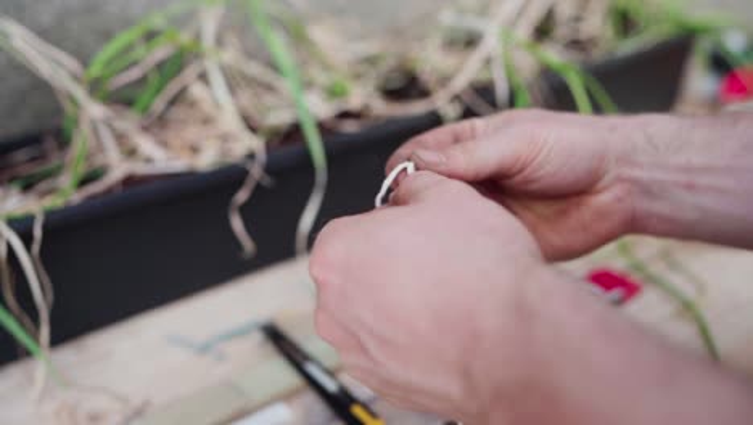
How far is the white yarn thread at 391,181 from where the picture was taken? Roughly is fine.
around 431 mm
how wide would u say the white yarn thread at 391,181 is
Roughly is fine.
around 3 mm
